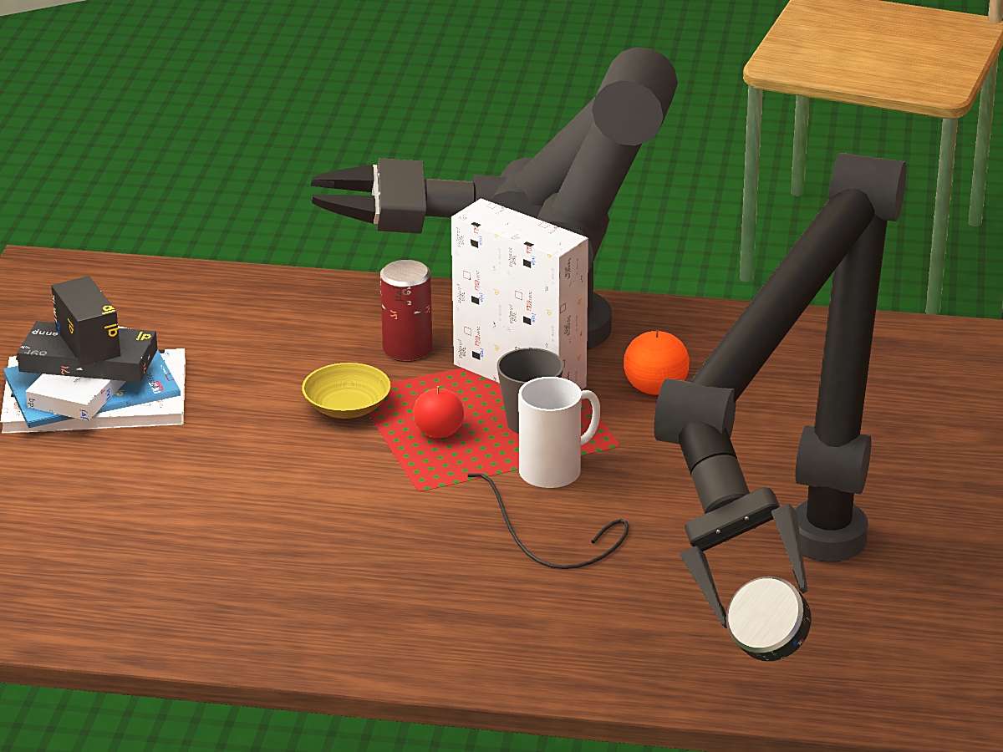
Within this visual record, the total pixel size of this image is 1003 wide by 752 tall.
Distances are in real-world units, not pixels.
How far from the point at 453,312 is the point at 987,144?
230.2 cm

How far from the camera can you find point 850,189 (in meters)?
3.12

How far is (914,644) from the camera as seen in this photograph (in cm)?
311.9

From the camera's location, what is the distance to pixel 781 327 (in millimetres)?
3055

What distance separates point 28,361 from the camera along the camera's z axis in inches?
138.11

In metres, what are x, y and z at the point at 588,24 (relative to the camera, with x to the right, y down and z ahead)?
(0.207, -0.832, 6.526)

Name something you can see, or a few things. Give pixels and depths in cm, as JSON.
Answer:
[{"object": "box", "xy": [517, 290], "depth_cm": 348.9}]

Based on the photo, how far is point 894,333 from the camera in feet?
12.09

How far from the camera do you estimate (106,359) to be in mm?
3488

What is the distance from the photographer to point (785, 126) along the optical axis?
6078mm

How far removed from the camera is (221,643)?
10.263 ft

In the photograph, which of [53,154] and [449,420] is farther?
[53,154]

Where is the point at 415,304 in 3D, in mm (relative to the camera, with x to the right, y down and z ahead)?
(-111, -93, 3585)

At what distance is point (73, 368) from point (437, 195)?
0.54 metres

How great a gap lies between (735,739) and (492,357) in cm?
76.4

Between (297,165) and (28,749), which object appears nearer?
(28,749)

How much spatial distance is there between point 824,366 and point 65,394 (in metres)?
0.97

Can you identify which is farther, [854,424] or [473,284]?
[473,284]
